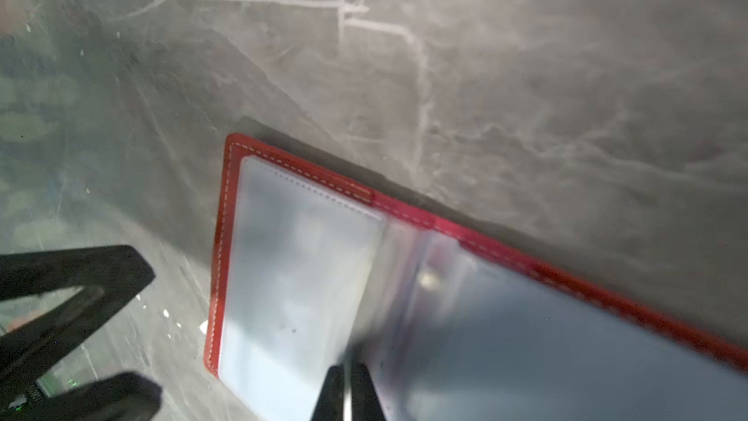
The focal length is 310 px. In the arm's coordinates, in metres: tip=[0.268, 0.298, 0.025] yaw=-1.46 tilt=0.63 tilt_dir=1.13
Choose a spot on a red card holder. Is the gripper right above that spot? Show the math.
Red card holder: at (221, 245)
Going straight down, the gripper lands at: (354, 364)
Offset right in the picture ≈ -0.062 m
Offset up in the picture ≈ 0.030 m
Picture right, in the arm's axes = (cos(yaw), sin(yaw)) = (cos(-1.46), sin(-1.46)) = (0.111, -0.994)
Picture up, in the arm's axes = (-sin(yaw), cos(yaw)) = (0.994, 0.111)
Move = offset right * picture right + offset up * picture up = -0.062 * (0.111, -0.994) + 0.030 * (0.994, 0.111) = (0.023, 0.065) m
Target = tip + move = (0.268, 0.298) + (0.023, 0.065) = (0.291, 0.363) m
Length of the move = sqrt(0.023^2 + 0.065^2) = 0.069 m
Lined up (within 0.02 m)? 0.069 >= 0.02, so no
